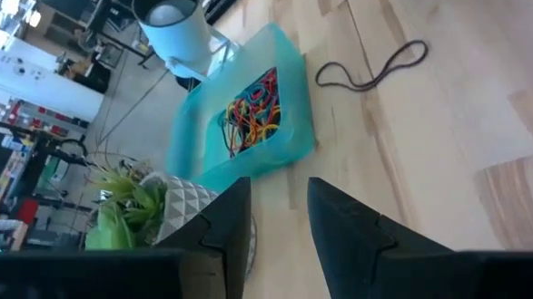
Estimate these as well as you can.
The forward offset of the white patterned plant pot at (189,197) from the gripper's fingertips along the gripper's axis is 176 mm.
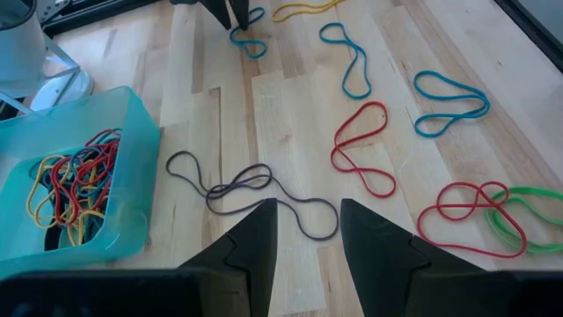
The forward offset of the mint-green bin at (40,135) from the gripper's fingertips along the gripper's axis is 261 mm.
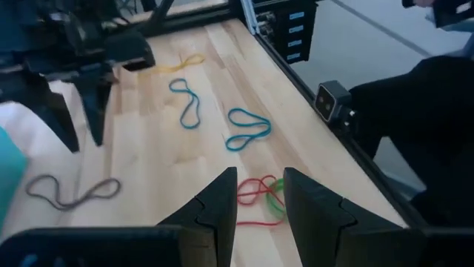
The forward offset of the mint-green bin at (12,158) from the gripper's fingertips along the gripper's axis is 202 mm.
